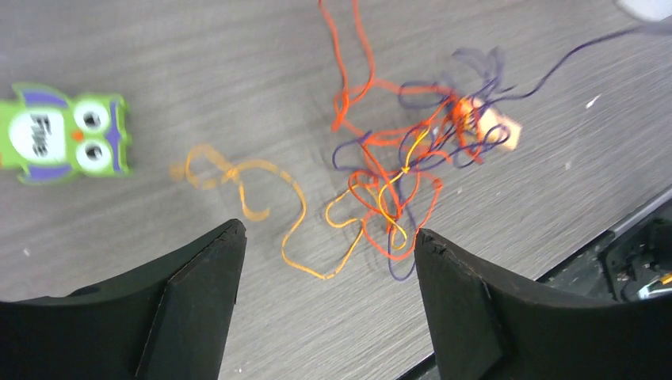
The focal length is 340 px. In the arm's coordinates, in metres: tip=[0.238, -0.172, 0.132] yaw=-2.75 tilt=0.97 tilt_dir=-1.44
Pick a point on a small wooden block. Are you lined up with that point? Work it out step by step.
Small wooden block: pixel (493, 119)
Where the gripper would land, going straight down: (274, 222)
Gap right in the picture ~ 0.206 m
Gap up in the picture ~ 0.097 m
Picture right, in the arm's axes = (cos(yaw), sin(yaw)) = (cos(-2.75), sin(-2.75)) = (-0.924, -0.382)
Picture up, in the arm's axes = (-sin(yaw), cos(yaw)) = (0.382, -0.924)
Move = gap right * picture right + gap up * picture up = 0.206 * (-0.924, -0.382) + 0.097 * (0.382, -0.924) = (-0.153, -0.168) m
Goal = tip + move = (0.238, -0.172) + (-0.153, -0.168) = (0.085, -0.340) m
Distance to move = sqrt((-0.153)**2 + (-0.168)**2) = 0.227 m
Lined up (within 0.02 m)? 0.227 >= 0.02, so no
